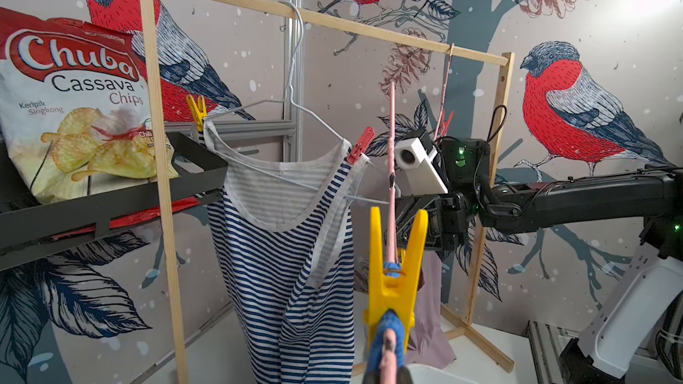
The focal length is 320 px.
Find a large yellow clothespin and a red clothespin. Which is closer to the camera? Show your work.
Large yellow clothespin: pixel (401, 297), depth ≈ 10.8 cm
Red clothespin: pixel (356, 153), depth ≈ 45.4 cm
Comparison: 10.8 < 45.4
Closer: large yellow clothespin
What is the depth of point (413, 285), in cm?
10.9
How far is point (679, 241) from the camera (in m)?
0.42
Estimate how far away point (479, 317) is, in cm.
92.0
